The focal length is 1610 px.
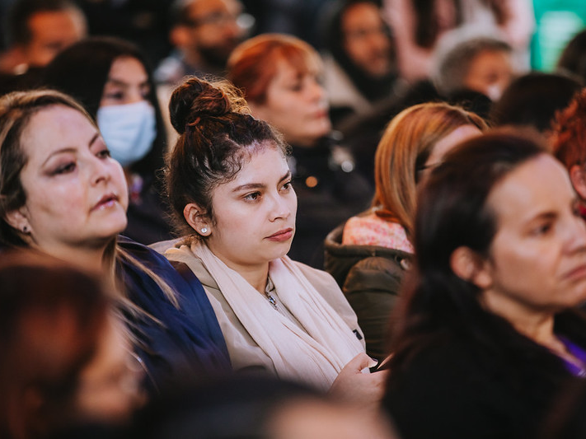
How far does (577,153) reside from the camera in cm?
562

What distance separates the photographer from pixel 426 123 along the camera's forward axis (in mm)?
5998

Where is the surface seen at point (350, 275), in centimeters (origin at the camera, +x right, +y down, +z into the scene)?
(21, 20, 573)

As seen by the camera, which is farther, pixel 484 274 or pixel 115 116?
pixel 115 116

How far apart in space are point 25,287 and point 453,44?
7.78 m

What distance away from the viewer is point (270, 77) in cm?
803

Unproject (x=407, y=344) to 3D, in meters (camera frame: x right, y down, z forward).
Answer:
(0.24, 0.26, 3.33)

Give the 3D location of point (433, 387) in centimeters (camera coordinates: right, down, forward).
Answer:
(27, 33, 313)

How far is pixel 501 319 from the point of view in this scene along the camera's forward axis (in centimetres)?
342

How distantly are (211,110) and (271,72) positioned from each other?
3067 millimetres

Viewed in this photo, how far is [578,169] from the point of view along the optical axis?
5.60 meters

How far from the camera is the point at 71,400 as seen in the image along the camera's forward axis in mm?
2332

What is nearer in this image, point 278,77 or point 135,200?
point 135,200

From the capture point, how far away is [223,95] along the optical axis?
5.08 metres

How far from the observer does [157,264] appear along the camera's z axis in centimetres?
468

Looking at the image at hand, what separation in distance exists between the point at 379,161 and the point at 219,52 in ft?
16.9

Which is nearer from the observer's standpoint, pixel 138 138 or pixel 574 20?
pixel 138 138

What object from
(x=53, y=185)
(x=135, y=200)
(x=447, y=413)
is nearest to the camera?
(x=447, y=413)

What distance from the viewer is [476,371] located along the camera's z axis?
314cm

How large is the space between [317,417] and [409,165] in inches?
163

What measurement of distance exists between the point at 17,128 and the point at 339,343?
1234 mm

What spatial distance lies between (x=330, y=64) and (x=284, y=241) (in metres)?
7.20

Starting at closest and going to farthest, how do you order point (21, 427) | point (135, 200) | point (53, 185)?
point (21, 427) < point (53, 185) < point (135, 200)
